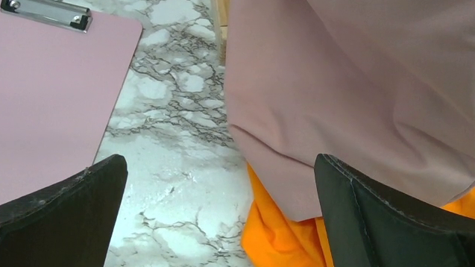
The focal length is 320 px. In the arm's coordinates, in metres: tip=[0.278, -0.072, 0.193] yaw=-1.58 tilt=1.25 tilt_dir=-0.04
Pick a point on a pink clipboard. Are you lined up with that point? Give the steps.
Pink clipboard: pixel (22, 77)
Spot straight below the gripper: (211, 207)
Gap right in the picture ≈ -0.202 m
Gap up in the picture ≈ 0.130 m
Picture right, in the arm's axes = (cos(yaw), sin(yaw)) = (cos(-1.58), sin(-1.58)) = (-0.009, -1.000)
Picture up, in the arm's axes = (-sin(yaw), cos(yaw)) = (1.000, -0.009)
Move = gap right × picture right + gap up × picture up = -0.202 × (-0.009, -1.000) + 0.130 × (1.000, -0.009) = (0.132, 0.201) m
Goal = tip + move = (0.278, -0.072) + (0.132, 0.201) = (0.410, 0.129) m
Distance to move = √(0.132² + 0.201²) = 0.240 m
Lined up (within 0.02 m)? 0.240 ≥ 0.02, so no
